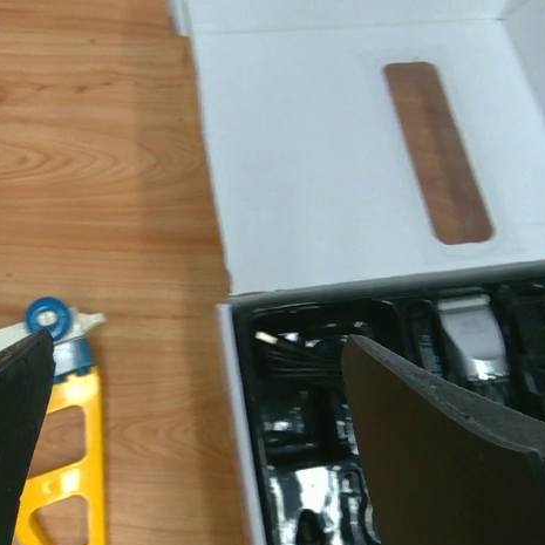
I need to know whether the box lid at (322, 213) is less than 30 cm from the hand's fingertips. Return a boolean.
True
